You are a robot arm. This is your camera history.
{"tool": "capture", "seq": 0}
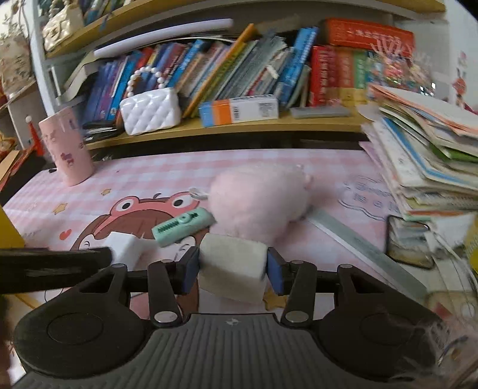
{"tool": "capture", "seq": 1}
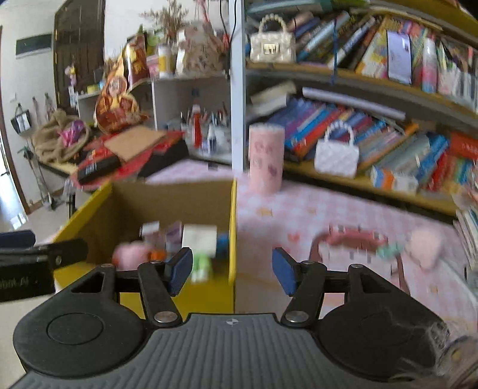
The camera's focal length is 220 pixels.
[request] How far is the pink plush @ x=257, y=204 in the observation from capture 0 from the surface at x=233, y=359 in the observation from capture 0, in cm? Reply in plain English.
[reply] The pink plush @ x=257, y=204 in the observation from capture 0 and the surface at x=233, y=359 in the observation from capture 0 sit about 14.6cm from each other.
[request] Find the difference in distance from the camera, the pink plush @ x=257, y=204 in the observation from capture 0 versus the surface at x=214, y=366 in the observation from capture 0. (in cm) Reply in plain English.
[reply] The range offset of the pink plush @ x=257, y=204 in the observation from capture 0 beyond the surface at x=214, y=366 in the observation from capture 0 is 14.3cm.
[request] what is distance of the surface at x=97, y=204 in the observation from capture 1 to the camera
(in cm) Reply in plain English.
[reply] The depth of the surface at x=97, y=204 in the observation from capture 1 is 32.9cm.
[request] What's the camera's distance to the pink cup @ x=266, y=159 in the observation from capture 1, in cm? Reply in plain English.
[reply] The pink cup @ x=266, y=159 in the observation from capture 1 sits 52.1cm from the camera.
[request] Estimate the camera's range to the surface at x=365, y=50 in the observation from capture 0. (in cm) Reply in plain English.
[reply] From the look of it, the surface at x=365, y=50 in the observation from capture 0 is 35.2cm from the camera.
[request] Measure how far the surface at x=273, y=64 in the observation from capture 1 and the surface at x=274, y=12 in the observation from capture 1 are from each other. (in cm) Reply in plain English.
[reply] From the surface at x=273, y=64 in the observation from capture 1 to the surface at x=274, y=12 in the observation from capture 1 it is 17.0cm.
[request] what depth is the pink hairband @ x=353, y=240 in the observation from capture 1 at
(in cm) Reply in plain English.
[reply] Along the camera's viewing axis, the pink hairband @ x=353, y=240 in the observation from capture 1 is 40.4cm out.
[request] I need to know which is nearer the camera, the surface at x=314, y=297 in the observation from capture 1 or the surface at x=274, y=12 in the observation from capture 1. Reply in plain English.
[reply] Between the surface at x=314, y=297 in the observation from capture 1 and the surface at x=274, y=12 in the observation from capture 1, the one more in the foreground is the surface at x=314, y=297 in the observation from capture 1.
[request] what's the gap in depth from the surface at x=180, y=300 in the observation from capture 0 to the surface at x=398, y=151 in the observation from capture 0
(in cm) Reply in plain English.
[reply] Taking the surface at x=180, y=300 in the observation from capture 0 as the reference, the surface at x=398, y=151 in the observation from capture 0 is farther away by 2.8cm.
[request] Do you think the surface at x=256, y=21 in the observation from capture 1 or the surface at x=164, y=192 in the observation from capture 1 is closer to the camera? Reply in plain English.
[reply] Between the surface at x=164, y=192 in the observation from capture 1 and the surface at x=256, y=21 in the observation from capture 1, the nearer to the camera turns out to be the surface at x=164, y=192 in the observation from capture 1.
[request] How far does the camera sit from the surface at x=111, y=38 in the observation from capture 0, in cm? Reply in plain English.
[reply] The distance between the lens and the surface at x=111, y=38 in the observation from capture 0 is 39.9cm.
